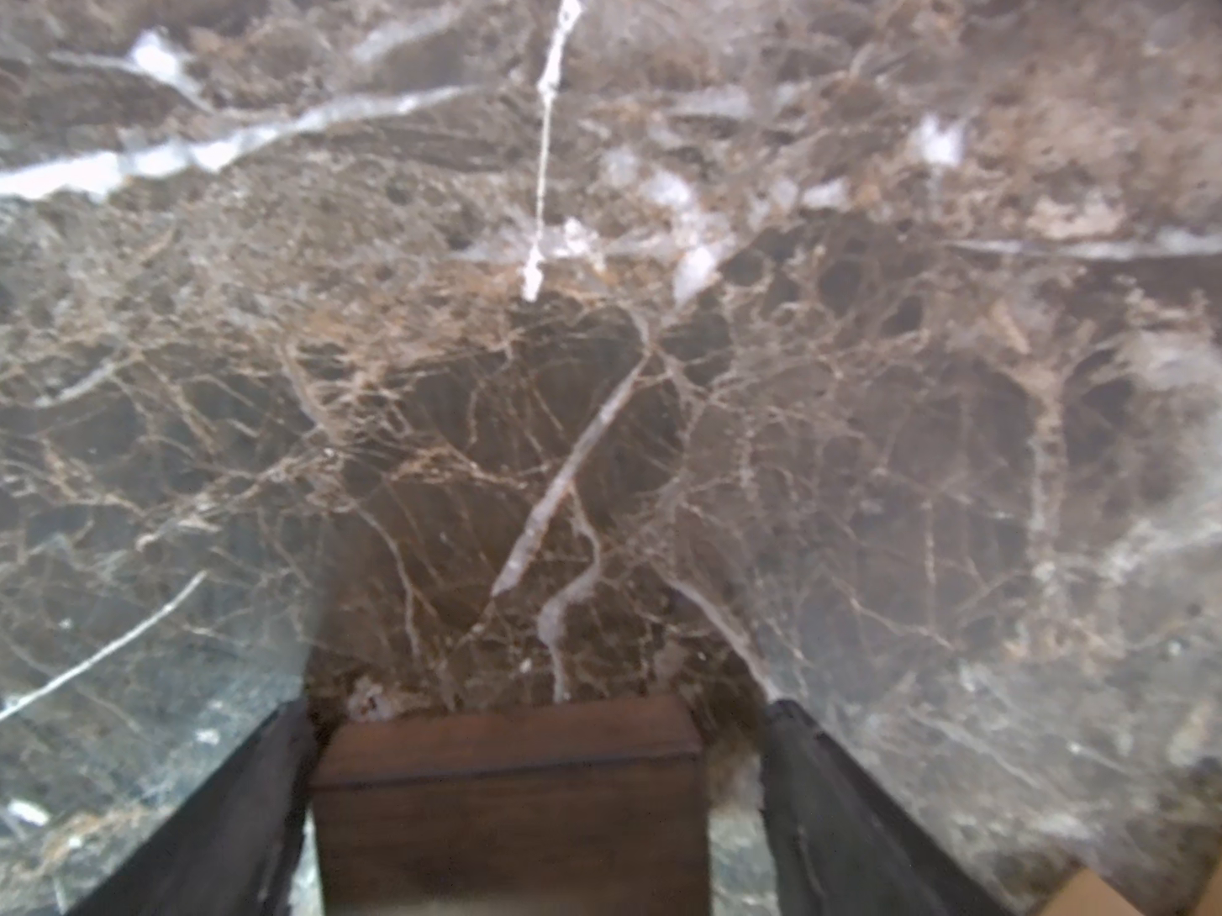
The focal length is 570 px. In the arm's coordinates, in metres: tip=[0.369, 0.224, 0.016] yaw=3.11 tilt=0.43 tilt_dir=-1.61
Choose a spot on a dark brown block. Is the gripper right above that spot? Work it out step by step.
Dark brown block: at (511, 814)
Spot straight below the gripper: (539, 736)
Offset right in the image: about -0.004 m
Offset up in the image: about -0.004 m
Image right, in the arm's axes = (cos(yaw), sin(yaw)) = (cos(3.11), sin(3.11)) = (-1.000, 0.032)
Image up, in the arm's axes = (-sin(yaw), cos(yaw)) = (-0.032, -1.000)
Move = offset right * image right + offset up * image up = -0.004 * (-1.000, 0.032) + (-0.004) * (-0.032, -1.000) = (0.004, 0.004) m
New position = tip + move = (0.369, 0.224) + (0.004, 0.004) = (0.373, 0.228) m
Distance to move = sqrt(0.004^2 + 0.004^2) = 0.006 m
Lined up (within 0.02 m)? 0.006 < 0.02, so yes
